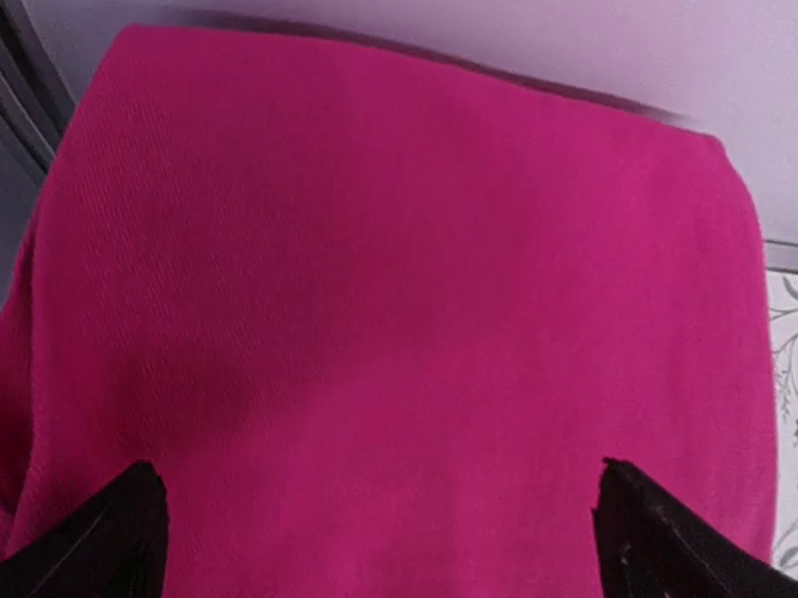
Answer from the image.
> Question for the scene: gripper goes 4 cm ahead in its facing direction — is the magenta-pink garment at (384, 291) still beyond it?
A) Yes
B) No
A
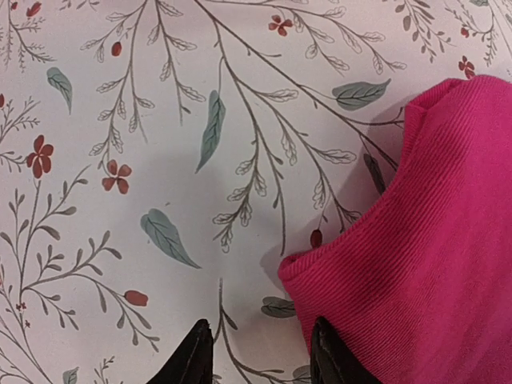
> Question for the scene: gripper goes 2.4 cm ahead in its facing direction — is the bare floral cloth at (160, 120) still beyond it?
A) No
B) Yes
B
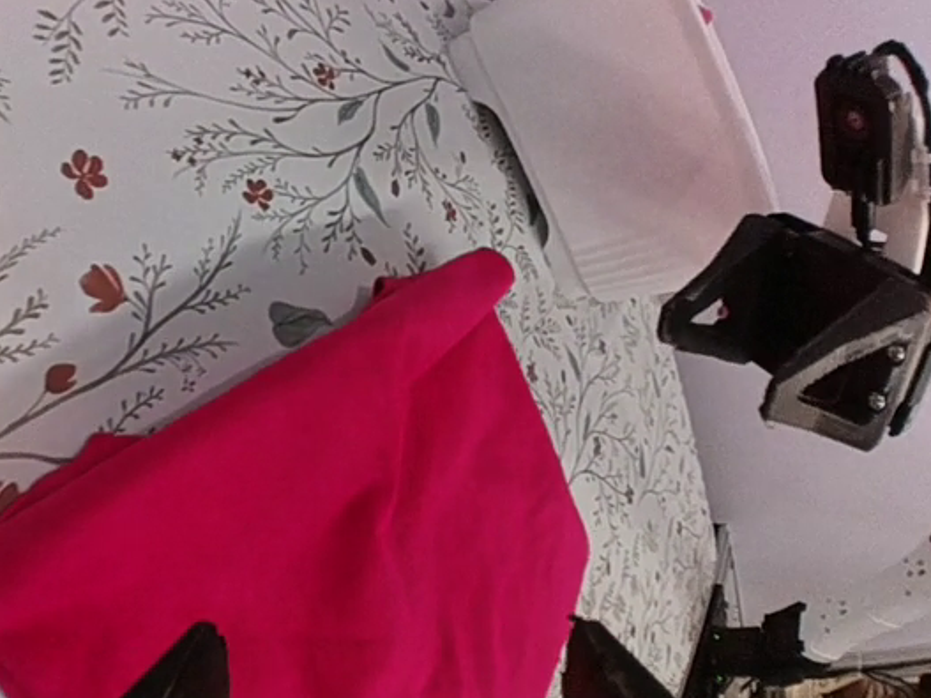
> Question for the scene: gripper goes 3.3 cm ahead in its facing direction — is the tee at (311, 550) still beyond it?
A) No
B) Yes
B
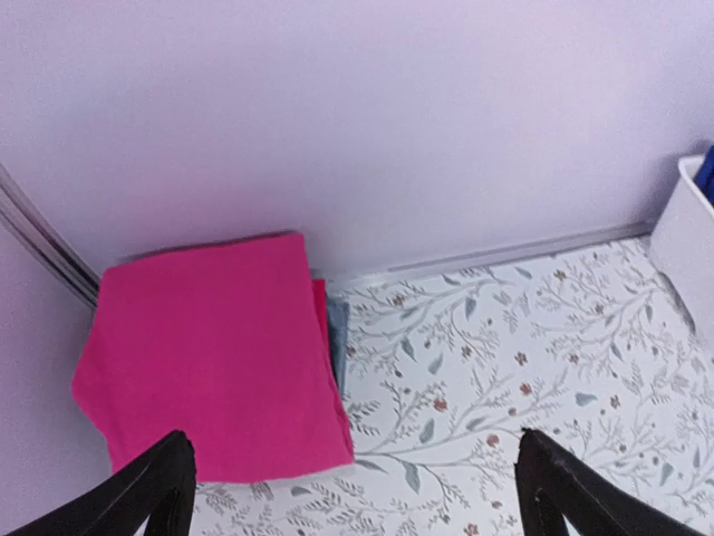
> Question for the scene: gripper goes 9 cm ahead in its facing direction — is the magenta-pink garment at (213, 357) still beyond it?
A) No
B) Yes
B
